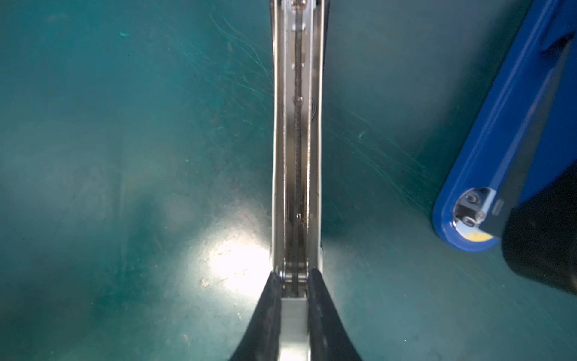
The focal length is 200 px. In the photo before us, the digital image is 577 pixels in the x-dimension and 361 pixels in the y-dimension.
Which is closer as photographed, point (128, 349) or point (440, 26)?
point (440, 26)

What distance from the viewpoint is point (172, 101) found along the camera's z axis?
0.120 m

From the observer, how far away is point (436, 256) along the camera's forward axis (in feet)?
0.396

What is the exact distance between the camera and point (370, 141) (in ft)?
0.384

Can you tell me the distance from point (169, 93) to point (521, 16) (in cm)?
20.1

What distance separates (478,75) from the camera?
112mm

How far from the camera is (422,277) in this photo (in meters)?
0.122

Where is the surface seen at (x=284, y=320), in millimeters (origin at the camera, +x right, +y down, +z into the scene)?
(-2, 56, 78)

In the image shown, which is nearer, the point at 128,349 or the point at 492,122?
the point at 492,122

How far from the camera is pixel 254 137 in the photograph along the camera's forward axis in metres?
0.120

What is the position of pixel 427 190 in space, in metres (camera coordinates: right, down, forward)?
(0.080, 0.014, 0.118)

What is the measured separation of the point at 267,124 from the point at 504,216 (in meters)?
0.119

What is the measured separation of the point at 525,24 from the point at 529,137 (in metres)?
0.060

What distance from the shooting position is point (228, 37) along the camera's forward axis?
0.116m

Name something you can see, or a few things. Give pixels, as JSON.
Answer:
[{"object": "spring channel", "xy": [297, 140]}]

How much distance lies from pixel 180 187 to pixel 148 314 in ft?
0.268

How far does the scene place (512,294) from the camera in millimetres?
120
